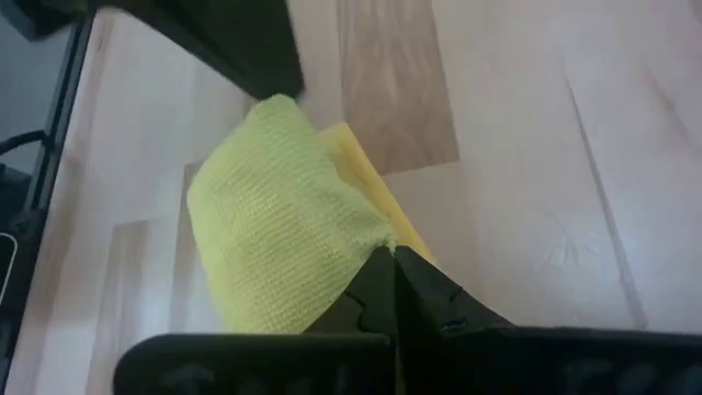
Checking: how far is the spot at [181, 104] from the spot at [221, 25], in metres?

They're about 0.113 m apart.

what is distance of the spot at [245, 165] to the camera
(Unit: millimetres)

Roughly 118 mm from the viewpoint.

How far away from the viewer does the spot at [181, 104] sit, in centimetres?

19.8 cm.

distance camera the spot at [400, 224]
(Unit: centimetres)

Looks like 12.9 cm.

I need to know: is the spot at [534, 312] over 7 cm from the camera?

yep

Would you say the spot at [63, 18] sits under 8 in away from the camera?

yep

